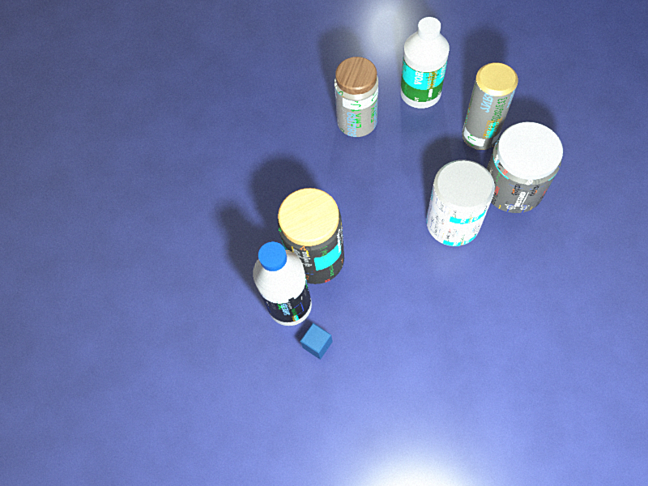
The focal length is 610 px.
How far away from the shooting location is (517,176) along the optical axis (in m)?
0.77

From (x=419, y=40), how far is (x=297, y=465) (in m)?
0.58

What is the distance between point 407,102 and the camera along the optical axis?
93.2 centimetres

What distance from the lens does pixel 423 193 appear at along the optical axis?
2.851 feet

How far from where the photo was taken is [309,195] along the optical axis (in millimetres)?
720

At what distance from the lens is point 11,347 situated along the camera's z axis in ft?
2.66

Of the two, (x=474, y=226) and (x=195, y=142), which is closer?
(x=474, y=226)

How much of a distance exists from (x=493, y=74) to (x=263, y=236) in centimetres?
37.6

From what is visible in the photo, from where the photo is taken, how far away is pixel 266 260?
25.76 inches

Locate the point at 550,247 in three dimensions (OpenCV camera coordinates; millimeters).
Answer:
(307, 6, 823)

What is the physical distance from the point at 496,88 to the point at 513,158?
0.09 meters

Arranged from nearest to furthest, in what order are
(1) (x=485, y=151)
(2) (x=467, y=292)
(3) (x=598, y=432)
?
1. (3) (x=598, y=432)
2. (2) (x=467, y=292)
3. (1) (x=485, y=151)

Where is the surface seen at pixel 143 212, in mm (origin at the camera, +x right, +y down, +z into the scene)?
(-263, -44, 884)

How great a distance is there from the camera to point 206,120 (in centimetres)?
94.4

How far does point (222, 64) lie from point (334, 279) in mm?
419

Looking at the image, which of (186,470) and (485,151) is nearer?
(186,470)

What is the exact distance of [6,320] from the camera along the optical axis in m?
0.83
